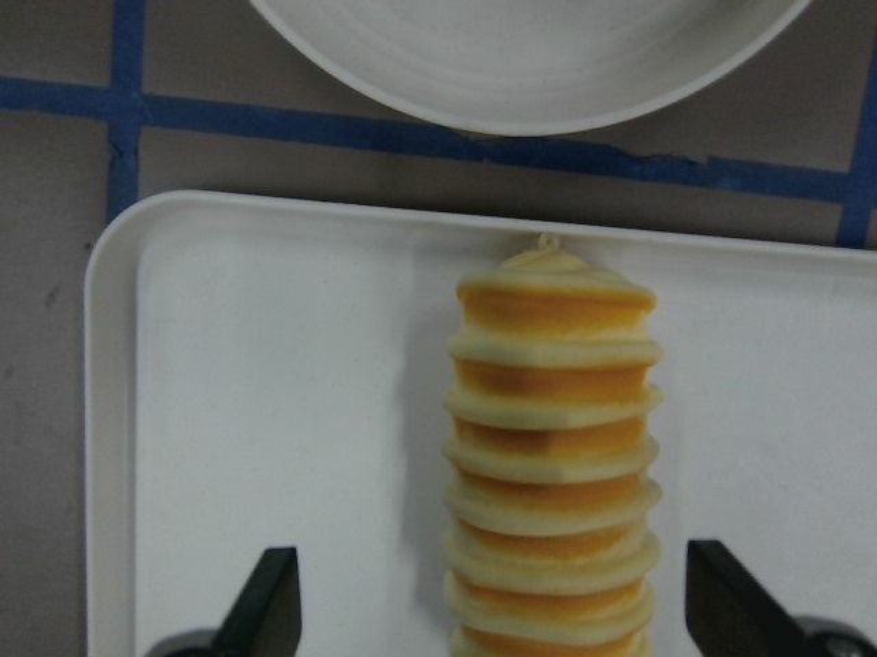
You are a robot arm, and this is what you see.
Q: The tray at <269, 366>: does the gripper go up or down in its camera picture to point straight at it?
A: It has to go up to point at the tray at <269, 366>.
Q: From the wrist camera view, is the tray at <269, 366> on the gripper's left side?
A: Yes
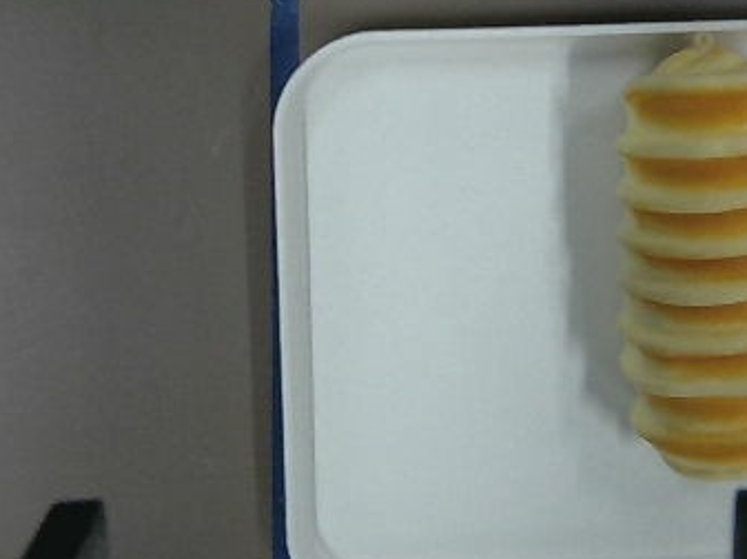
Q: From the wrist camera view, is the tray at <468, 466> on the gripper's left side?
A: No
